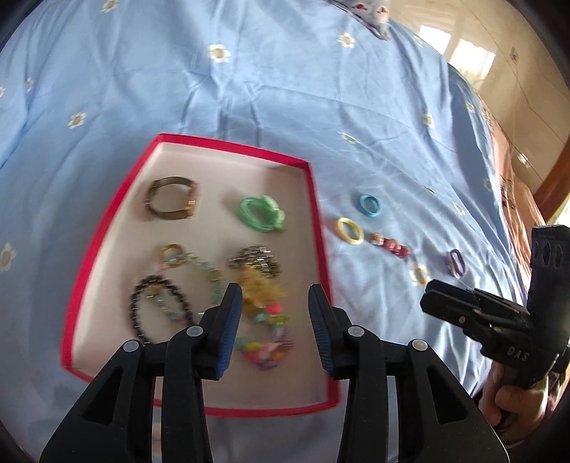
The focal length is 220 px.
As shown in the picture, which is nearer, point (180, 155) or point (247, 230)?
point (247, 230)

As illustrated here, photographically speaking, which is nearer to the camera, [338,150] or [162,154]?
[162,154]

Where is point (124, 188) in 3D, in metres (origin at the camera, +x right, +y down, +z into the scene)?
(-0.154, -0.047, 0.184)

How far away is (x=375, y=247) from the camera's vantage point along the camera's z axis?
0.858ft

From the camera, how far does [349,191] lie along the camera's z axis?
31.6cm

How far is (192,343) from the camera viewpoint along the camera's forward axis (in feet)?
0.228

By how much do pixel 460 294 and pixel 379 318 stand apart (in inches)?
3.52

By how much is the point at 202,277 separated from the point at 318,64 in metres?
0.505

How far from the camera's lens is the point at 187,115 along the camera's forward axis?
340mm

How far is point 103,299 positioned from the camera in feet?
0.462

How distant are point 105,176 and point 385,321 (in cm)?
38.7

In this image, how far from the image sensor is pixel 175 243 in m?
0.194

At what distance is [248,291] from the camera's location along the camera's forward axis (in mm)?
168

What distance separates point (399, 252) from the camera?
0.258 m

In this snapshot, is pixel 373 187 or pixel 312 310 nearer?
pixel 312 310

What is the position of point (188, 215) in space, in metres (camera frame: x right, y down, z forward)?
(-0.087, -0.019, 0.211)

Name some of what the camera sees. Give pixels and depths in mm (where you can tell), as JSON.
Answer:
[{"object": "black bead bracelet", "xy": [160, 313]}, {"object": "blue floral bedsheet", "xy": [249, 89], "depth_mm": 377}, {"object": "green coiled band", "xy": [262, 214]}, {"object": "bronze bangle", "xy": [173, 199]}, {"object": "grey metallic bracelet", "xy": [255, 262]}, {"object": "turquoise link chain", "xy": [194, 271]}]

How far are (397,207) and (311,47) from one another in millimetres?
407
